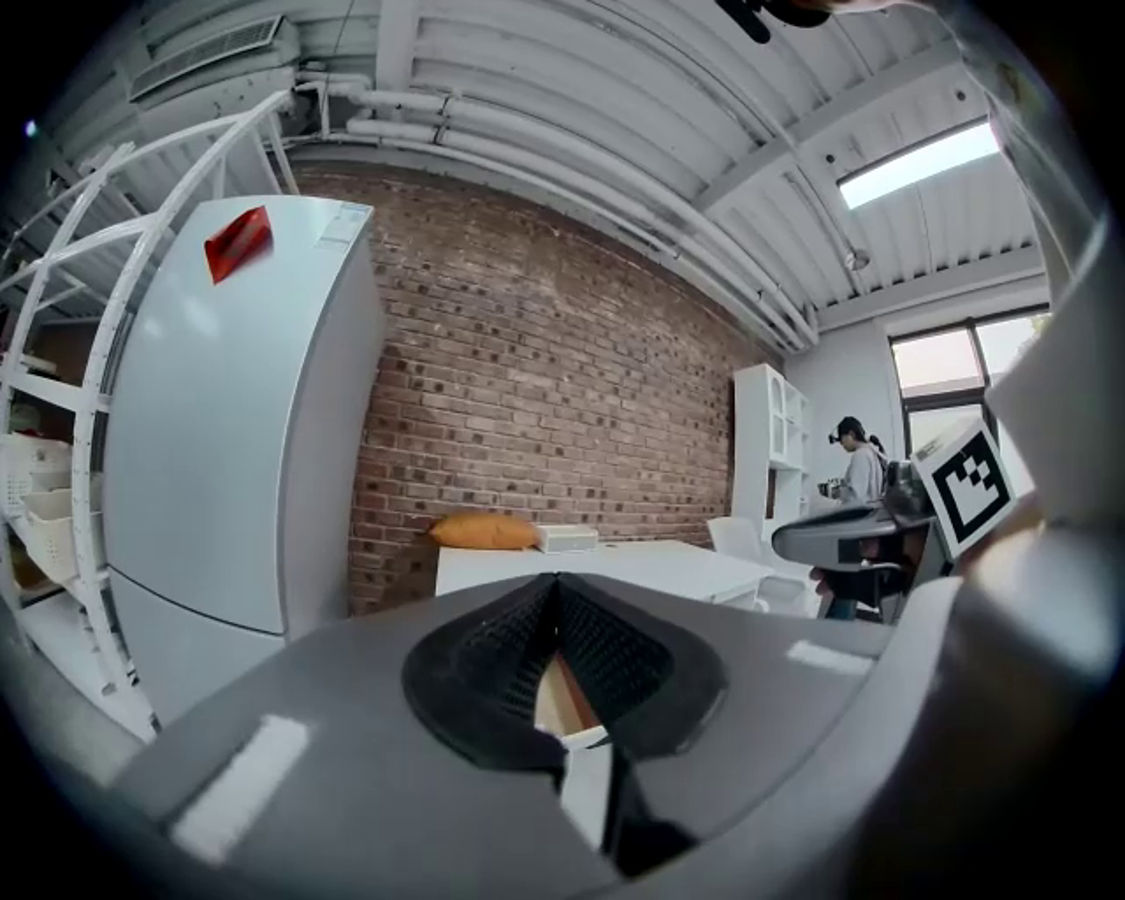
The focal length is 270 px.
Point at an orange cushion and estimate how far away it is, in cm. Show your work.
Position in the image: (466, 529)
Endpoints: (431, 531), (535, 531)
Size in pixels = 535 - 431 = 104 px
True size ≈ 36.3 cm
Depth = focal length × true size / size in pixels = 270 × 36.3 / 104 = 94.2 cm
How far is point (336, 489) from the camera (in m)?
0.628
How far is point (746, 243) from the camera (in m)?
1.648
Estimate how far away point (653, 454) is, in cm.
148.0
